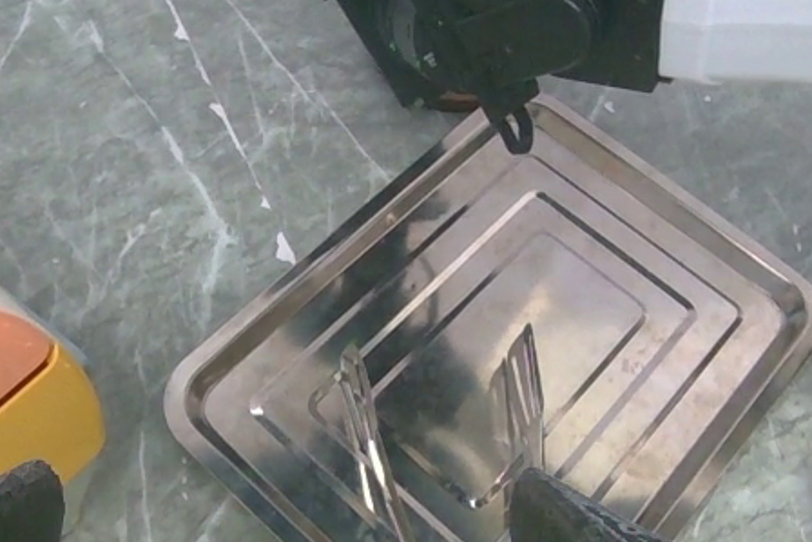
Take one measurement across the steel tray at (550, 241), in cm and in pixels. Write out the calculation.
True size ≈ 26.3 cm
Opposite edges: (323, 243), (679, 532)
Apparent size = √((679 − 323)² + (532 − 243)²) = 459 px
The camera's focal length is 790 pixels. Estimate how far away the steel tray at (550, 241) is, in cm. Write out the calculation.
Distance from the camera = focal length × true size / apparent size = 790 × 26.3 / 459 = 45.3 cm
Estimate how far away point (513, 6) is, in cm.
30.6
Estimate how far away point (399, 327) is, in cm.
46.6
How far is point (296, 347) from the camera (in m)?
0.456
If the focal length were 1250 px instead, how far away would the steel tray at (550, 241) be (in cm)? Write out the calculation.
Distance from the camera = focal length × true size / apparent size = 1250 × 26.3 / 459 = 71.6 cm
